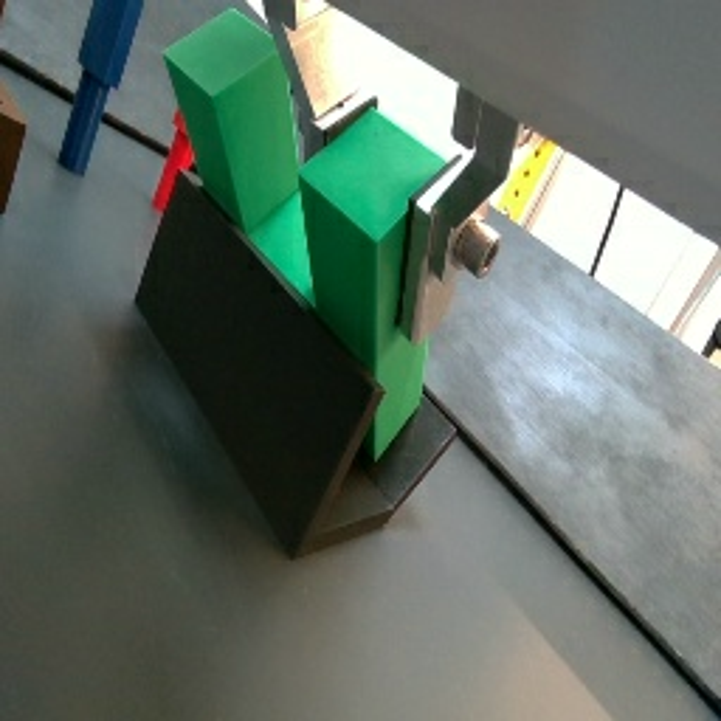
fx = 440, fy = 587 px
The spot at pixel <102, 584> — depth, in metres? 0.09 metres
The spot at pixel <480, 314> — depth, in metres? 0.41 metres
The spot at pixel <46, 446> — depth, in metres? 0.11 metres
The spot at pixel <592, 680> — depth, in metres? 0.19 metres
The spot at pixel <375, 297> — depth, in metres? 0.12 metres
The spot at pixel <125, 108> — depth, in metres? 0.42 metres
